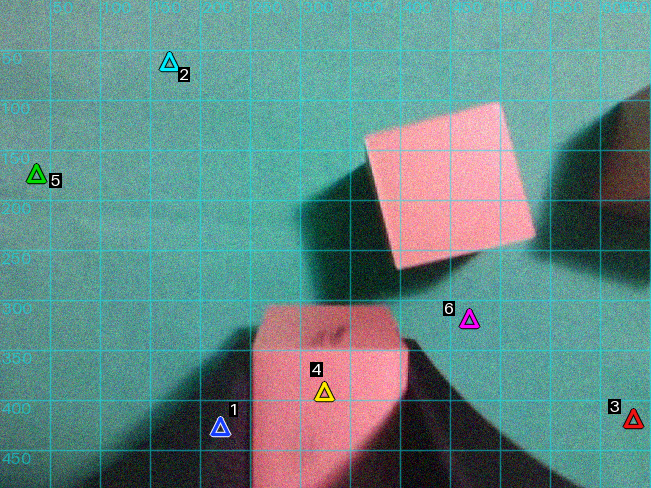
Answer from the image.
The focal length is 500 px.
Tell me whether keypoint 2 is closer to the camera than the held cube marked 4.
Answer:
No.
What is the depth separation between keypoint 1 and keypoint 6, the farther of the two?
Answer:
2.3in.
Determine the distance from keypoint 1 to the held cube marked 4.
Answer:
0.9in.
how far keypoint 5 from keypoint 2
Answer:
2.1in.
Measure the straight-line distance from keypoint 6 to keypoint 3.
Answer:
1.9in.
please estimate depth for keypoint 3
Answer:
5.3in.
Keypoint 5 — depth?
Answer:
6.1in.
